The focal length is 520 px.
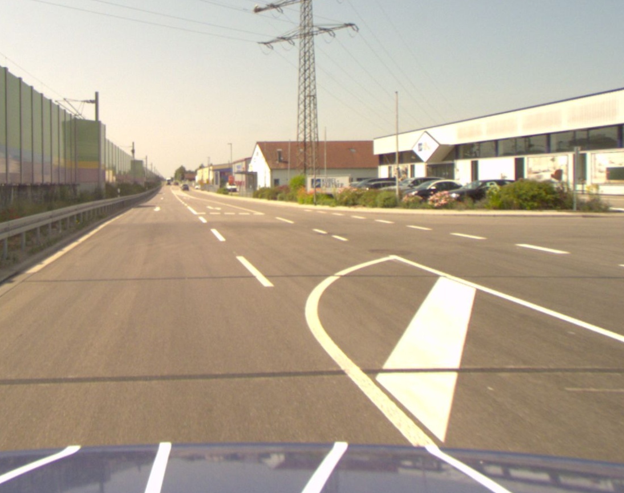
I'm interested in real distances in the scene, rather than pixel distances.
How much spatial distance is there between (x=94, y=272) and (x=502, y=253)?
8.55 metres

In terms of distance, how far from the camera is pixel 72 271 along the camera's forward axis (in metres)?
9.02

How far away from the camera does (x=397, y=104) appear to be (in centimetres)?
3079

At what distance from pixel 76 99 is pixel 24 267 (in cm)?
4072

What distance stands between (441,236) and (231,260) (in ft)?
24.8

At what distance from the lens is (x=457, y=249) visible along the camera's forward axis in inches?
512

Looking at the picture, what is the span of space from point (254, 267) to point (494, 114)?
4362 cm

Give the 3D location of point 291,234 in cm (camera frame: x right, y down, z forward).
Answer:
(-76, -33, 1478)

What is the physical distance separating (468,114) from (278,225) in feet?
129

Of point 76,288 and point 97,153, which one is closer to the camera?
point 76,288

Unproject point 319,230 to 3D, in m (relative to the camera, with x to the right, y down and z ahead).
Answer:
(-0.01, -0.48, 16.08)

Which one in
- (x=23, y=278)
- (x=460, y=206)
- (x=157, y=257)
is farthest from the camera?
(x=460, y=206)

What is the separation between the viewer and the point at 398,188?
31.4m

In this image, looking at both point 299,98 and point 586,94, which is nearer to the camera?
point 586,94

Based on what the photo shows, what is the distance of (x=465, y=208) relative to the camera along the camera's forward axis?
28.2 metres

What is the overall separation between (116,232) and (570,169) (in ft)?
115

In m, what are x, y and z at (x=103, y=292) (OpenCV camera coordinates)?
(-3.14, 0.74, 7.37)

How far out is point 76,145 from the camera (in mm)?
32813

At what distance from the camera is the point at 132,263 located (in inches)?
392

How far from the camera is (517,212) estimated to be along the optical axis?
85.6 feet

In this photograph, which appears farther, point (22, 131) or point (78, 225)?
point (22, 131)

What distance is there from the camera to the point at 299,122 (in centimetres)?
7249

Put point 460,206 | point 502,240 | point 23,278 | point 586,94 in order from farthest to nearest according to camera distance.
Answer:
1. point 586,94
2. point 460,206
3. point 502,240
4. point 23,278
